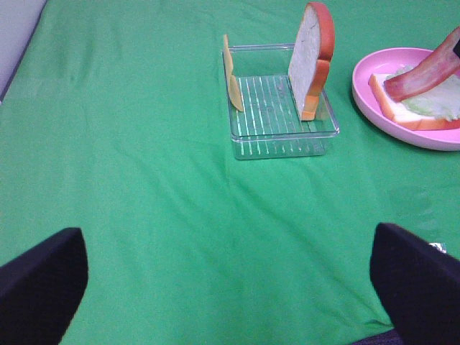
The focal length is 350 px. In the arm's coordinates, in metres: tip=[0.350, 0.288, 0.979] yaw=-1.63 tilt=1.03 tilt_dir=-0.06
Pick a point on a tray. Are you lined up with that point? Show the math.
Tray: pixel (266, 139)
Where the gripper would land if lowered vertically: below the image
Gap right in the image: about 0.052 m
Gap up in the image: about 0.237 m
Image right, in the arm's axes = (cos(yaw), sin(yaw)) = (cos(-1.63), sin(-1.63)) = (-0.059, -0.998)
Image up, in the arm's axes = (-sin(yaw), cos(yaw)) = (0.998, -0.059)
Move = gap right * image right + gap up * image up = 0.052 * (-0.059, -0.998) + 0.237 * (0.998, -0.059) = (0.233, -0.066) m
Target = tip + move = (0.350, 0.288) + (0.233, -0.066) = (0.583, 0.222) m
Distance to move = sqrt(0.233^2 + (-0.066)^2) = 0.242 m
Lined up (within 0.02 m)? 0.242 >= 0.02, so no
